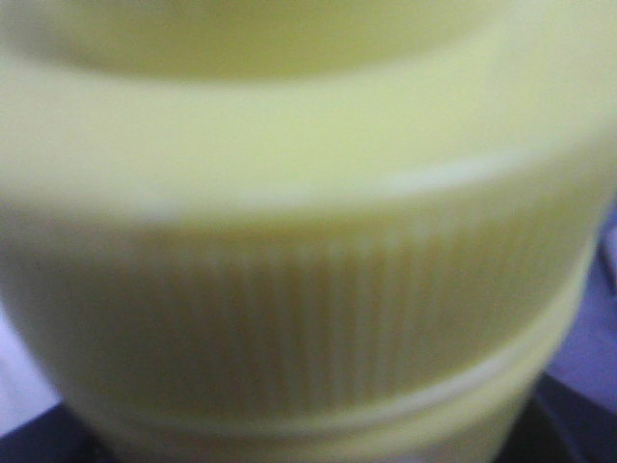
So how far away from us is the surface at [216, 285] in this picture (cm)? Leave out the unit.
17.4

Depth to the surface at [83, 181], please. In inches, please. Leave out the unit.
8.2

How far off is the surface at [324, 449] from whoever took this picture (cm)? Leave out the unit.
15.6

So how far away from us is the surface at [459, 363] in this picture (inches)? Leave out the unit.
7.0

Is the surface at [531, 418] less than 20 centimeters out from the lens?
Yes

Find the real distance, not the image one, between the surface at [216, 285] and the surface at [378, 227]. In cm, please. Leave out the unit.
7.1

